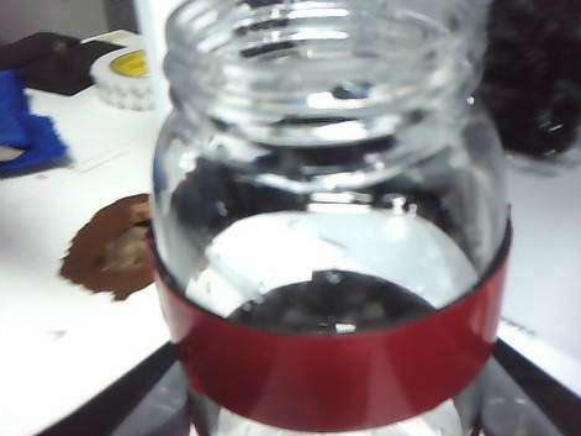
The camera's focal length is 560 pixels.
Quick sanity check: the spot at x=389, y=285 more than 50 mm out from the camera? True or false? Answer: true
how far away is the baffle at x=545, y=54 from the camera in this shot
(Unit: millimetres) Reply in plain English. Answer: 141 mm, roughly.
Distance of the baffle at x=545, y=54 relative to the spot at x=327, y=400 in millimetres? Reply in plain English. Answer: roughly 112 mm
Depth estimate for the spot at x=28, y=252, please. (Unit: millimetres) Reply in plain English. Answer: Roughly 352 mm from the viewpoint.
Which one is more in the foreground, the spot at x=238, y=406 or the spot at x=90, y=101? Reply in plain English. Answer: The spot at x=238, y=406 sits closer.
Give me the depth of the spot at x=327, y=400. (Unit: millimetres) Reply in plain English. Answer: Its depth is about 74 mm.
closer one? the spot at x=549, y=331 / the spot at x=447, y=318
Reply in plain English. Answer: I'd say the spot at x=447, y=318.
